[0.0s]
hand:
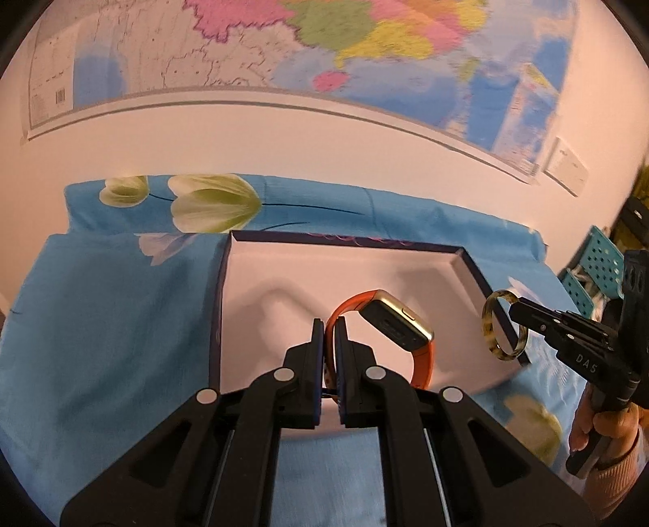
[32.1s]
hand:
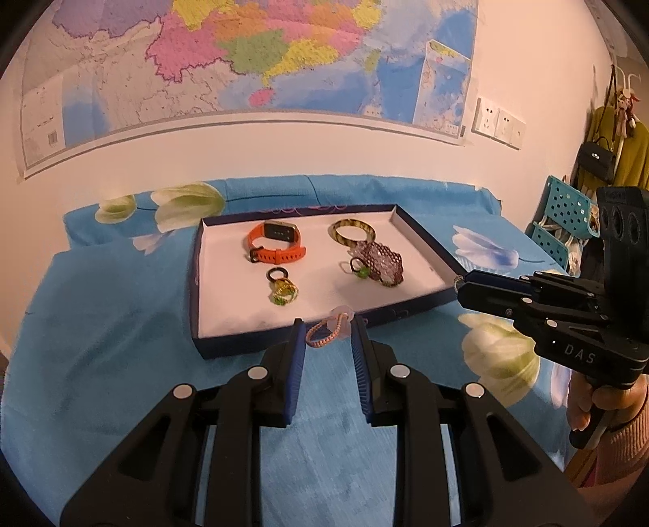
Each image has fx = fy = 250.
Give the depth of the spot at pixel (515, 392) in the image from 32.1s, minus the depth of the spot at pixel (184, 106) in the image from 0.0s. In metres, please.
-0.040 metres
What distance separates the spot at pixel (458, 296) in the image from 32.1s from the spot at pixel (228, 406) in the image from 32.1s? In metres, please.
0.150 metres
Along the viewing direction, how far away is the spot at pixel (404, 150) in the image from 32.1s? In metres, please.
0.435 metres
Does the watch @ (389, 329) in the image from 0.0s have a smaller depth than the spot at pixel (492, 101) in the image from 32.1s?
yes
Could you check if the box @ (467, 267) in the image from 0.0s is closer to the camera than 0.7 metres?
yes
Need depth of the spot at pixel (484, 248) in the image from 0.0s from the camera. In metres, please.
0.404 metres
